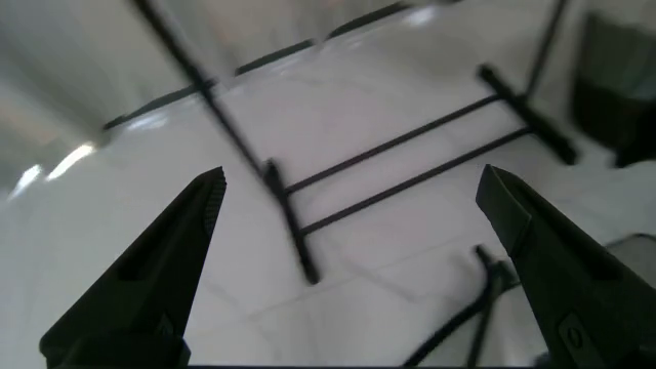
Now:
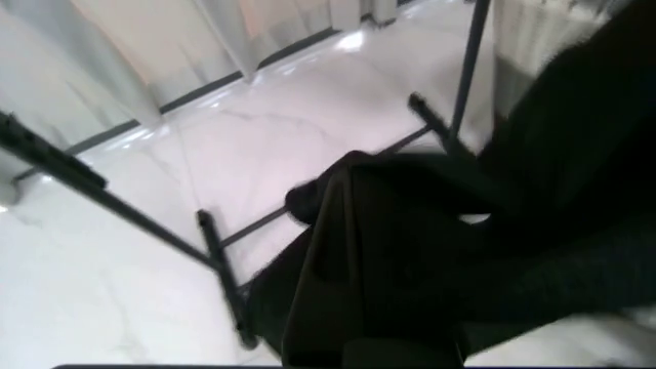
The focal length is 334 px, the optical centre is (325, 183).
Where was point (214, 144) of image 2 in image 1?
[284, 104]
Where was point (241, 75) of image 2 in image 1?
[311, 44]
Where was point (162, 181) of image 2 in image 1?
hidden
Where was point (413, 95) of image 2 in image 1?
[483, 66]
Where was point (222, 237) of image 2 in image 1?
[288, 183]
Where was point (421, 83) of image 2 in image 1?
[491, 56]
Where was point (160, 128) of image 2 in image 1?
[234, 88]
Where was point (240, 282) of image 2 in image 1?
[305, 223]
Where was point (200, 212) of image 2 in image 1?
[269, 161]
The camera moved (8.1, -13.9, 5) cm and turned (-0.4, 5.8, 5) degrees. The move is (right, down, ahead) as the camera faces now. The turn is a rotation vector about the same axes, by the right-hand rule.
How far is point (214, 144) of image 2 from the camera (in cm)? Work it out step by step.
Match in image 1: (284, 104)
Lens distortion: small
Corrected for the turn = (284, 104) rotated by (0.4, -5.8, -5) degrees = (242, 105)
Parallax in y = 105 - 144 = -39 px
Pixels from centre = 105 - 183 = -78 px
Depth = (focal length * move down - pixels from centre * move ahead) / parallax = (334 * (-13.9) - (-78) * 5) / (-39) = (-4642.6 - (-390)) / (-39) = -4252.6 / (-39) = 109.0 cm
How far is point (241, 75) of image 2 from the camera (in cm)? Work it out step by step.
Match in image 1: (311, 44)
Lens distortion: small
Corrected for the turn = (311, 44) rotated by (0.4, -5.8, -5) degrees = (264, 43)
Parallax in y = 43 - 75 = -32 px
Pixels from centre = 43 - 183 = -140 px
Depth = (focal length * move down - pixels from centre * move ahead) / parallax = (334 * (-13.9) - (-140) * 5) / (-32) = (-4642.6 - (-700)) / (-32) = -3942.6 / (-32) = 123.2 cm
